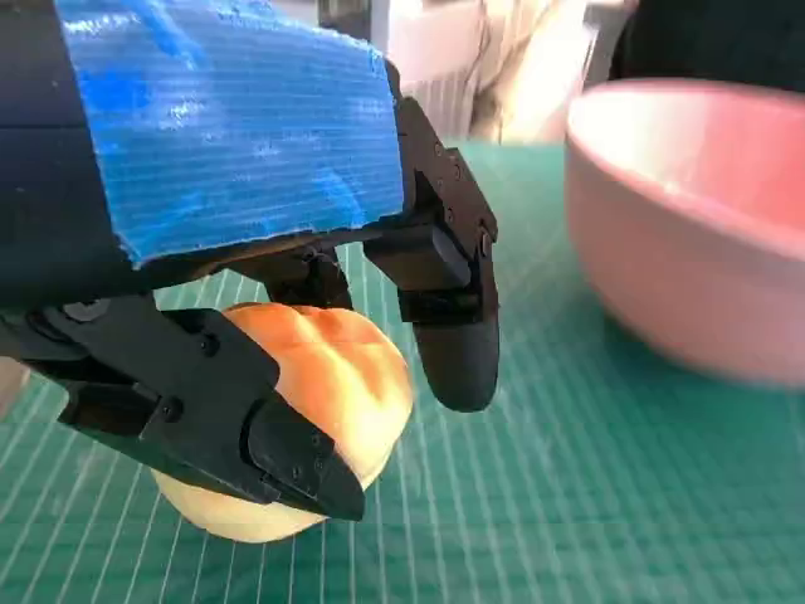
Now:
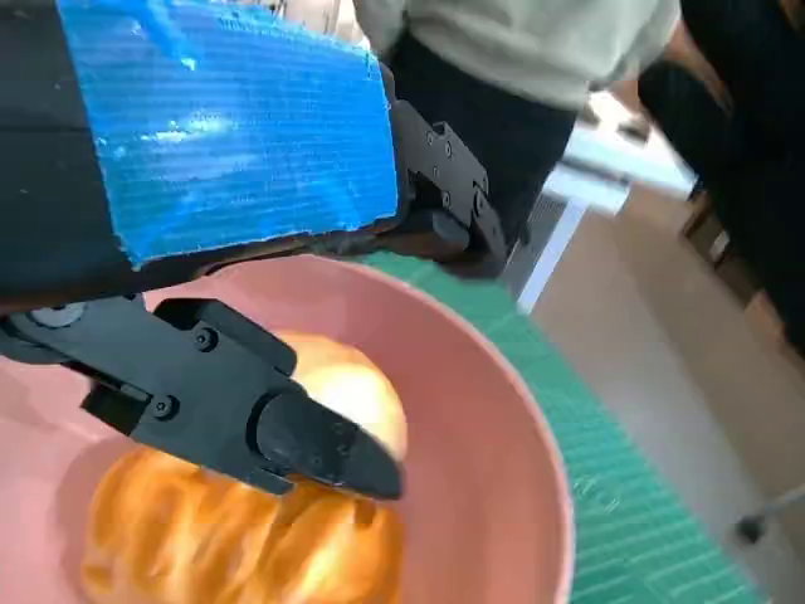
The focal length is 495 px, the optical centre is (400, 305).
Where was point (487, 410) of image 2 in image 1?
out of view
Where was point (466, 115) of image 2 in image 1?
[741, 20]
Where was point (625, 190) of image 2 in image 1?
out of view
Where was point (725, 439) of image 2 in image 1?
out of view
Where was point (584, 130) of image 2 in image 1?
out of view
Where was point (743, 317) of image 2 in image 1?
out of view
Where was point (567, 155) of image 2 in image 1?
out of view
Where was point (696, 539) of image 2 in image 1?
out of view
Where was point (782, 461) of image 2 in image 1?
out of view
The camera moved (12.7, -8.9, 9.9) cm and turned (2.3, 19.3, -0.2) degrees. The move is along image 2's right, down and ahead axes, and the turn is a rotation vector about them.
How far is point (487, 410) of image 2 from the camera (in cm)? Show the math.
Same point in image 1: out of view, so can't triangulate
Estimated depth ≈ 21.2 cm
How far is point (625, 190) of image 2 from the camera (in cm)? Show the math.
Same point in image 1: out of view, so can't triangulate
Estimated depth ≈ 90.0 cm
